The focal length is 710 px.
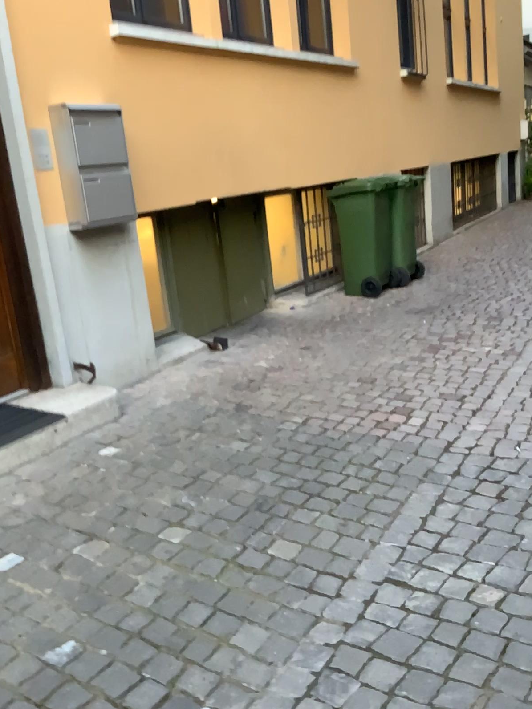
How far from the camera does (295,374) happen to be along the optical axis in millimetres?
4520

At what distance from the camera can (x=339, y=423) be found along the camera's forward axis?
3684 millimetres

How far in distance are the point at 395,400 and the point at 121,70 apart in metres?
2.58

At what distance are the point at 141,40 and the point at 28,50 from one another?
35.3 inches

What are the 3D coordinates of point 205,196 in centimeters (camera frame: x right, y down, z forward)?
(-42, -109, 491)

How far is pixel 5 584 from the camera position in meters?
2.44

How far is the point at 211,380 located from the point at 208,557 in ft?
6.58

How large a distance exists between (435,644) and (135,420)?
225cm

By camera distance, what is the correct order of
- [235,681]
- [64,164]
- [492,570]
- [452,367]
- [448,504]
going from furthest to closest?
1. [452,367]
2. [64,164]
3. [448,504]
4. [492,570]
5. [235,681]

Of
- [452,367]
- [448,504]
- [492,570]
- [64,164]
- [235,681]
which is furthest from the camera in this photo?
[452,367]

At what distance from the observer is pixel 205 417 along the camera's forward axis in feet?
12.7

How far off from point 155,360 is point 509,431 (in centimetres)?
244

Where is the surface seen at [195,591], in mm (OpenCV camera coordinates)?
(-233, 779, 2355)

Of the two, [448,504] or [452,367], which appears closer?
[448,504]

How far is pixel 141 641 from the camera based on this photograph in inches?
83.6

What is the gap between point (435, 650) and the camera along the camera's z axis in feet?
6.48

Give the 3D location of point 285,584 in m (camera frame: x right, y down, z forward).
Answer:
(0.06, 0.76, 2.36)

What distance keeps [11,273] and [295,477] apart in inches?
75.0

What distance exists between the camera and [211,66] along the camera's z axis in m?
4.89

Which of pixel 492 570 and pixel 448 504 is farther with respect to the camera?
pixel 448 504

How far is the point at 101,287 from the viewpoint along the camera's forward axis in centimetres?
424

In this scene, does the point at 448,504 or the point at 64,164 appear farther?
the point at 64,164

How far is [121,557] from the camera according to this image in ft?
8.43
